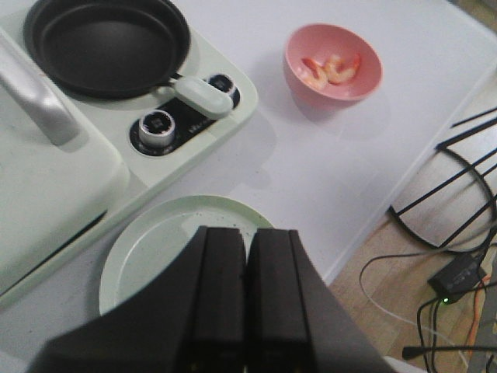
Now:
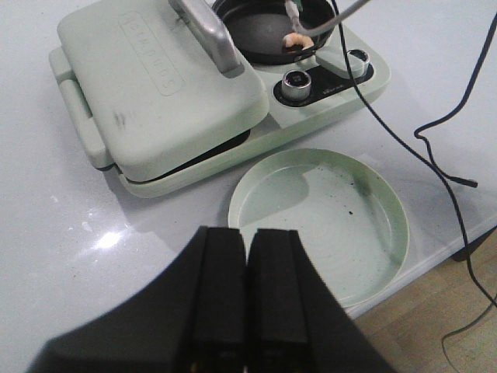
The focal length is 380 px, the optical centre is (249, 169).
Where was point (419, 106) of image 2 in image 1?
[286, 118]
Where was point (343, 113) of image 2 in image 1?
[214, 148]
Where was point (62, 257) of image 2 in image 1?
out of view
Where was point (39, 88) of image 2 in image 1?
out of view
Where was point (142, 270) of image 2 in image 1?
out of view
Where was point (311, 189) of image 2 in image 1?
hidden
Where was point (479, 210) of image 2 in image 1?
[351, 227]
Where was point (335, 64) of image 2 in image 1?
[198, 103]
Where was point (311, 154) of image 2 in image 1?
[186, 201]
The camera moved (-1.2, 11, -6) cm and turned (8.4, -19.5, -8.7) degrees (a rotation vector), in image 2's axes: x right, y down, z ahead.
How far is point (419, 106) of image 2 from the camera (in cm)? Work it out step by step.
Same point in image 1: (286, 118)
Lens distortion: small
Without the rotation = (286, 118) rotated by (-8.4, 19.5, 8.7) degrees = (429, 189)
Disparity in y = 189 - 106 = 83 px
Pixels from centre = 189 - 169 = 20 px
Depth = (focal length * move down - pixels from centre * move ahead) / disparity = (380 * 11 - 20 * (-6)) / 83 = (4180 - (-120)) / 83 = 4300 / 83 = 51.8 cm
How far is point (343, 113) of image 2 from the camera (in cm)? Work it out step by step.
Same point in image 1: (214, 148)
Lens distortion: small
Without the rotation = (214, 148) rotated by (-8.4, 19.5, 8.7) degrees = (345, 209)
Disparity in y = 209 - 113 = 96 px
Pixels from centre = 209 - 169 = 40 px
Depth = (focal length * move down - pixels from centre * move ahead) / disparity = (380 * 11 - 40 * (-6)) / 96 = (4180 - (-240)) / 96 = 4420 / 96 = 46.0 cm
